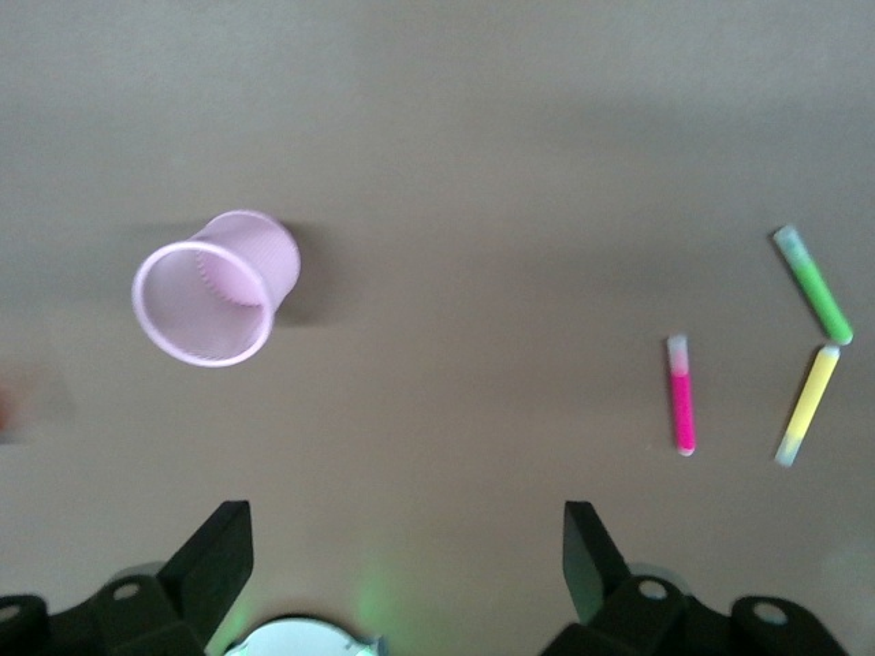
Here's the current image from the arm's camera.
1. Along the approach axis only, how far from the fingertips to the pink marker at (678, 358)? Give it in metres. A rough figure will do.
I'd say 0.31 metres.
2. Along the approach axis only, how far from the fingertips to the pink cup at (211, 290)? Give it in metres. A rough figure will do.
I'd say 0.28 metres.
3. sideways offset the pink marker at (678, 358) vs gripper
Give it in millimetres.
Roughly 224 millimetres to the right.
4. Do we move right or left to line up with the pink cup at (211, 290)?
Left!
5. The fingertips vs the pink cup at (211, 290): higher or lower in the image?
The fingertips are lower in the image.
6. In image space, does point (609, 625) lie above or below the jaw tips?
Point (609, 625) appears below the jaw tips in the picture.
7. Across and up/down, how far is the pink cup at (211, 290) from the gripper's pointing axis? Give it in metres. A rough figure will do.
It's 0.18 metres to the left and 0.07 metres up in the gripper's frame.
